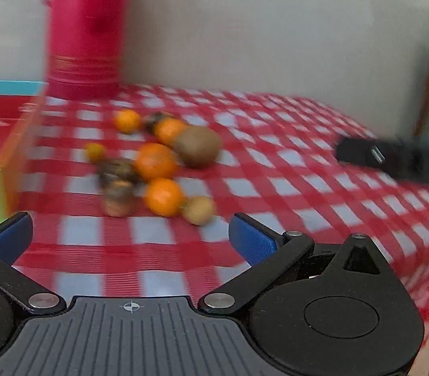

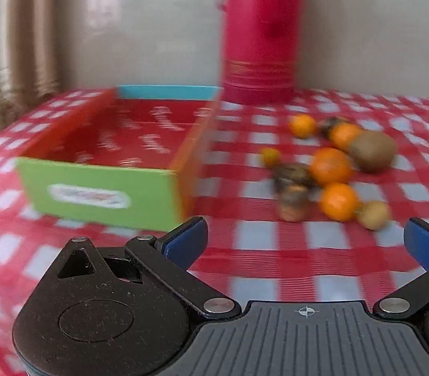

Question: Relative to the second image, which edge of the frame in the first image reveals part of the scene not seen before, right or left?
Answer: right

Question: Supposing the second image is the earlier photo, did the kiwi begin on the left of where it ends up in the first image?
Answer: no

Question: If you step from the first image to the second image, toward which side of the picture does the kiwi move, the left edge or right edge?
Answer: right edge

